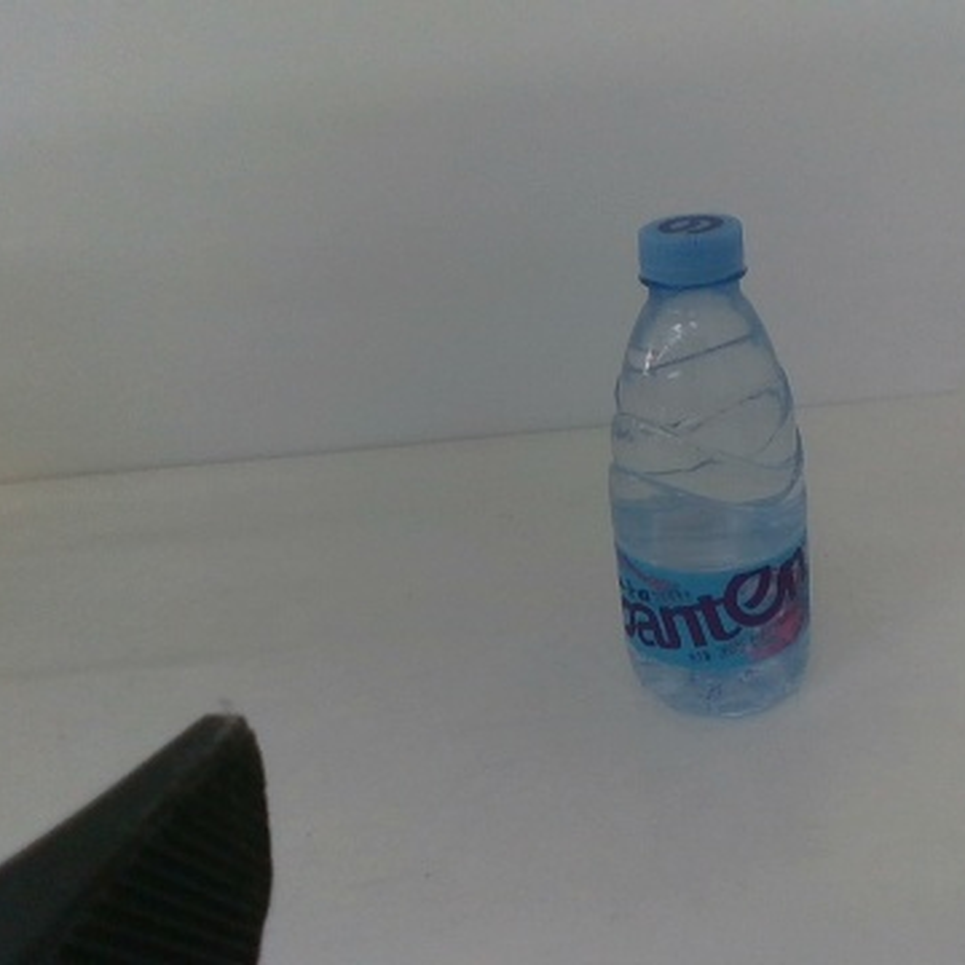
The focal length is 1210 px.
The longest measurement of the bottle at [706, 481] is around 6 inches.
